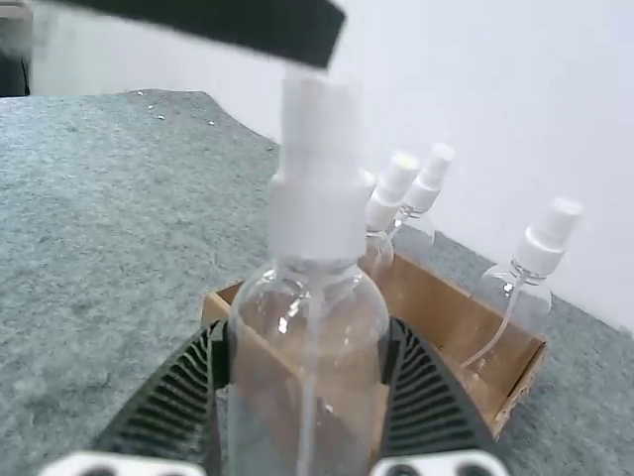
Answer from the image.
**Need depth of the spot at column 466, row 260 from the camera.**
47 cm

**Please tell me the depth of the spot at column 586, row 37 as seen from the camera.**
38 cm

**100 cm: is the spot at column 212, row 79 farther than that from the camera? Reply YES or NO.**
NO

**Does the camera see the spot at column 559, row 42 from a shorter distance than the spot at column 392, row 333? Reply YES or NO.**
NO

**Under 100 cm from the camera, the spot at column 461, row 140? Reply YES or NO.**
YES

**camera to the spot at column 105, row 162 distance pls**
47 cm

